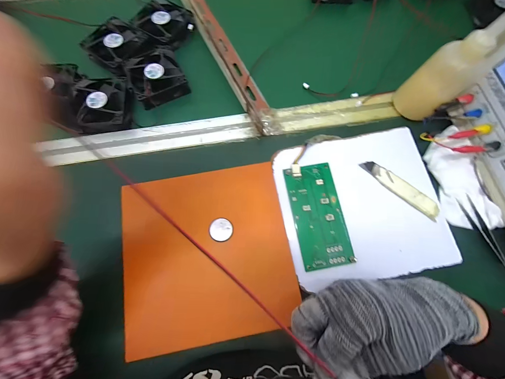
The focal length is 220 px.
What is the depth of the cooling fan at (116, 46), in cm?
36.4
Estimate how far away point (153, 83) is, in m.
0.34
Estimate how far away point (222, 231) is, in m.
0.27
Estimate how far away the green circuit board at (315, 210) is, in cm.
28.6
